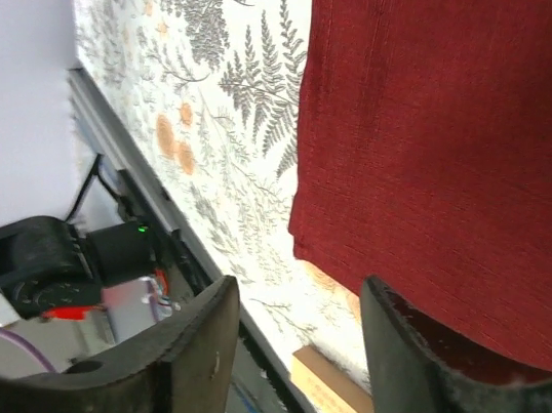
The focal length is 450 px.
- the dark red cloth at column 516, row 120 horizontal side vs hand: right
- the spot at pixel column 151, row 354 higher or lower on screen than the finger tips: lower
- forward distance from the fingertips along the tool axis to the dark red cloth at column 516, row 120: 1.6 inches
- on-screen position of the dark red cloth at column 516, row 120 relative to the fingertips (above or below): above
